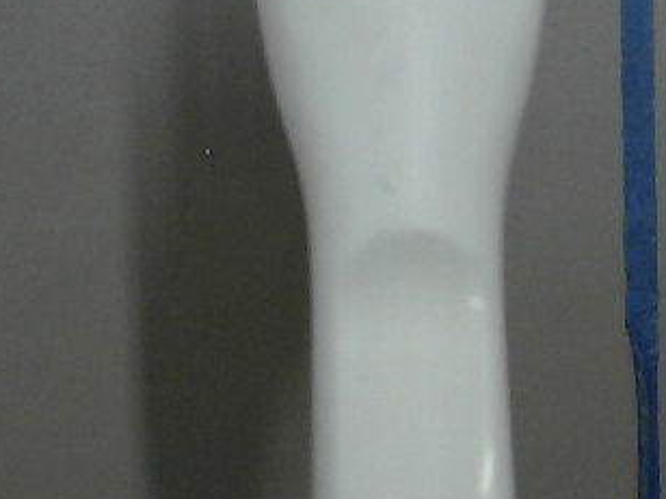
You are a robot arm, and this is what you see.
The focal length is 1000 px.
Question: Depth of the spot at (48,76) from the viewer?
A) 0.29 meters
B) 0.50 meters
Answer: A) 0.29 meters

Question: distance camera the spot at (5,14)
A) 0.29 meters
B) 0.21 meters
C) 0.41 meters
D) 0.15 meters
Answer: A) 0.29 meters

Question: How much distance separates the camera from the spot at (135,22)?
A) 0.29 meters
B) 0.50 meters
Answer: A) 0.29 meters

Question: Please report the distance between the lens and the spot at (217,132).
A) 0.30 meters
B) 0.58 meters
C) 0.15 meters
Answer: A) 0.30 meters

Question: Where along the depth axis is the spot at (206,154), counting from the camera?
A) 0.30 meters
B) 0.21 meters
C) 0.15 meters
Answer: A) 0.30 meters

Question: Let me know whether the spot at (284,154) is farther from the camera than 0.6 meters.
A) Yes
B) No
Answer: B) No

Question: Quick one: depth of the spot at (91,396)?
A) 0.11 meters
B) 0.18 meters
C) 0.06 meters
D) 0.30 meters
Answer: D) 0.30 meters

